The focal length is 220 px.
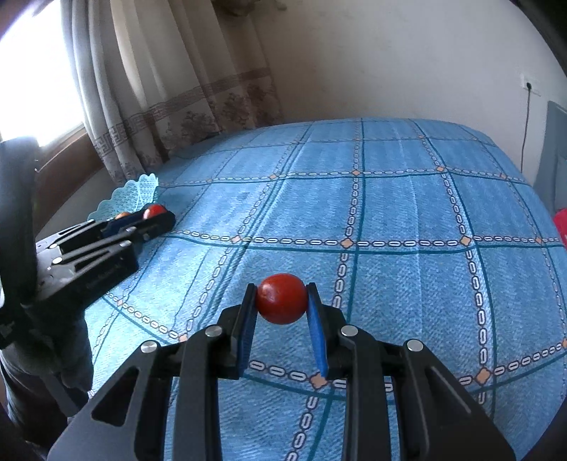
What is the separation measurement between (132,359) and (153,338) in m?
0.16

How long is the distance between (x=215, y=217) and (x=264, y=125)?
0.97m

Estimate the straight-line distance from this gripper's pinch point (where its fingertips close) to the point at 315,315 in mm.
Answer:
40

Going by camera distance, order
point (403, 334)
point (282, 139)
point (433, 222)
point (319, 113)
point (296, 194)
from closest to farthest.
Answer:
point (403, 334)
point (433, 222)
point (296, 194)
point (282, 139)
point (319, 113)

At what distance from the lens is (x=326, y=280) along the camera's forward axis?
0.18 m

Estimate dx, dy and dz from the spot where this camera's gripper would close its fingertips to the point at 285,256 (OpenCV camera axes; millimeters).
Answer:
(2, -14, 87)

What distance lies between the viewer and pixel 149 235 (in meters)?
0.14

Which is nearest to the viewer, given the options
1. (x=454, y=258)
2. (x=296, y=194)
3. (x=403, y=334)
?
(x=403, y=334)

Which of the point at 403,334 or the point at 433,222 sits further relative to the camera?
the point at 433,222

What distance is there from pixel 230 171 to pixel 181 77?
1.526 ft

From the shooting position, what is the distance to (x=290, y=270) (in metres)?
0.20

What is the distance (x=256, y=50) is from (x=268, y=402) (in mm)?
1293

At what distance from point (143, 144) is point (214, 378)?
0.58m

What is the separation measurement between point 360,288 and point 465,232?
0.424 feet

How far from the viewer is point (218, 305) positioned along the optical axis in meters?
0.19

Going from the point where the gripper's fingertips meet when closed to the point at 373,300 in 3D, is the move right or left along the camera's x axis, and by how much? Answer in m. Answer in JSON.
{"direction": "right", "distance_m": 0.072}

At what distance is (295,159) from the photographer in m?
0.35

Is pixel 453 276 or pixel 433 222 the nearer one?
pixel 453 276

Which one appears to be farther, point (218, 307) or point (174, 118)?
point (174, 118)

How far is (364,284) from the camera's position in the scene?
170 millimetres

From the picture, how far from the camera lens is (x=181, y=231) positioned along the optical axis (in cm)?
28.5

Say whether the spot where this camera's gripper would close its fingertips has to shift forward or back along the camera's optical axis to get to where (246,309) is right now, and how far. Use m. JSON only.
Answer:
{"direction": "back", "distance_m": 0.033}

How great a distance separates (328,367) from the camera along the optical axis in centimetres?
6.5

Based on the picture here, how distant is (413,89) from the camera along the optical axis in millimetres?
740

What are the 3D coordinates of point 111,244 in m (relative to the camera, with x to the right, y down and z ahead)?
(-0.106, 0.006, 0.105)

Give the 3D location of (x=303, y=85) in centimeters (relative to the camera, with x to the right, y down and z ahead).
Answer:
(11.5, -77.5, 94.4)

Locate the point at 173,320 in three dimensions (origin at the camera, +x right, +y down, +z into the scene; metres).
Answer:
(-0.109, 0.087, 0.190)
